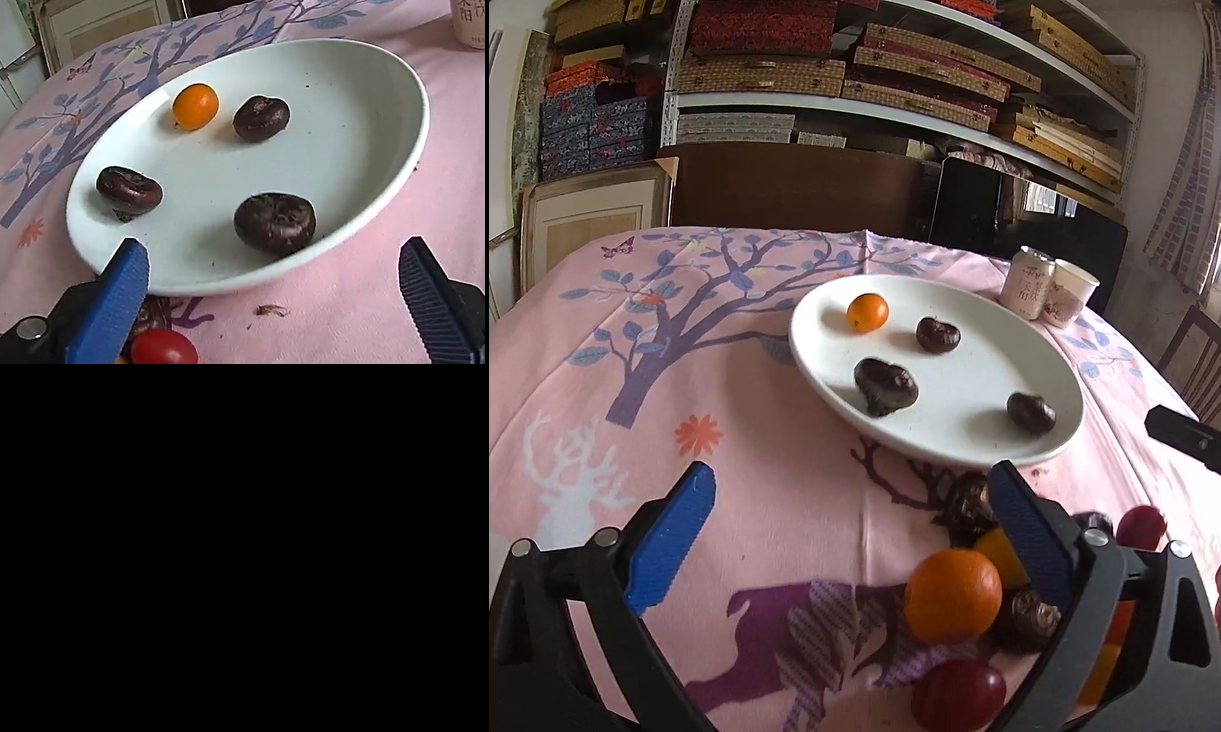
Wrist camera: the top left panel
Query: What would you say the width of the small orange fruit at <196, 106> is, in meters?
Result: 0.042 m
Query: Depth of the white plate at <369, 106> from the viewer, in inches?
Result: 11.6 in
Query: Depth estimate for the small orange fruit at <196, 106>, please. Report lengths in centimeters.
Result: 33.9 cm
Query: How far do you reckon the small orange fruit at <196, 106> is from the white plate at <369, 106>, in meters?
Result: 0.138 m
